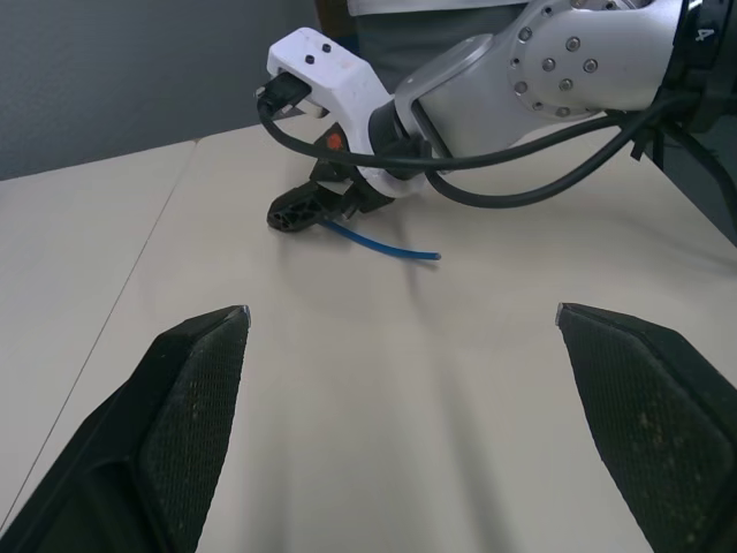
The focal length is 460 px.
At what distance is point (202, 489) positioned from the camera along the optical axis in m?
0.074

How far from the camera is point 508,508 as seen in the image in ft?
0.627

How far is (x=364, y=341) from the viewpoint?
0.266m

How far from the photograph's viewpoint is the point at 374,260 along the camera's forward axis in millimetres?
317

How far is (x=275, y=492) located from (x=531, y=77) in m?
0.227

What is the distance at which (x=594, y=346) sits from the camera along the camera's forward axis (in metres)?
0.088

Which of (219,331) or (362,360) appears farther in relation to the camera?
(362,360)

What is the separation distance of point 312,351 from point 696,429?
0.221 m

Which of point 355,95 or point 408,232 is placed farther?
point 408,232

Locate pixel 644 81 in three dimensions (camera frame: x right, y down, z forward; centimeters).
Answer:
(12.0, -8.6, 19.6)

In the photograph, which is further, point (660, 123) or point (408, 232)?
point (408, 232)

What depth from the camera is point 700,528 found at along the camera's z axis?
6.1cm

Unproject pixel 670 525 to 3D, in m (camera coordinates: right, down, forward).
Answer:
(0.044, 0.036, 0.065)

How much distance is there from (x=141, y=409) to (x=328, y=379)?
0.633 feet

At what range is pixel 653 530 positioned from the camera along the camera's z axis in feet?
0.226

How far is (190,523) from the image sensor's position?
0.227ft

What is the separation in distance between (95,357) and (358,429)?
19.9cm

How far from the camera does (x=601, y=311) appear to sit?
0.299 ft

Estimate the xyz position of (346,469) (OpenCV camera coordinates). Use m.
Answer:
(-0.011, 0.090, 0.212)

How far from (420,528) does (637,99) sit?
0.211 meters

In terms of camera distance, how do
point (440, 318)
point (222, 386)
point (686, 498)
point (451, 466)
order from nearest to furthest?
point (686, 498) → point (222, 386) → point (451, 466) → point (440, 318)

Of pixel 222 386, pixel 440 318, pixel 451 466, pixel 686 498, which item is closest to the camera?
pixel 686 498

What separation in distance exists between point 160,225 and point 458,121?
0.304 metres
